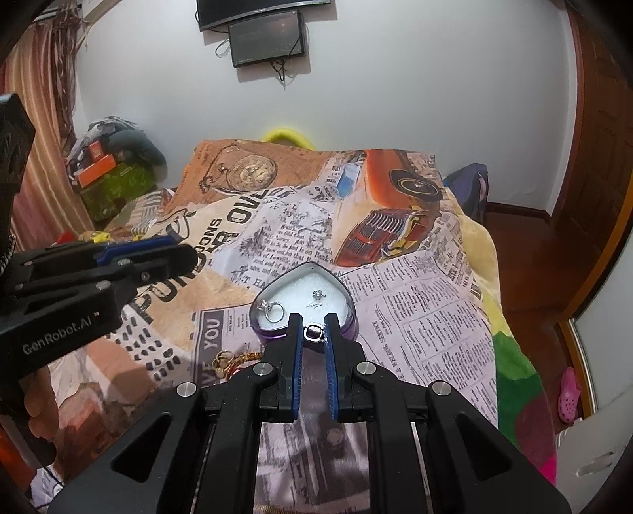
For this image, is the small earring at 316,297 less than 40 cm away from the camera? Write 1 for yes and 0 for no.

1

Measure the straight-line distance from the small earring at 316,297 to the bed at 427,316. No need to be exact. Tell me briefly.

The estimated distance from the bed at 427,316 to the small earring at 316,297 is 12 cm.

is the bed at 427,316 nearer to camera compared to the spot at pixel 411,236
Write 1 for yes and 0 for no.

1

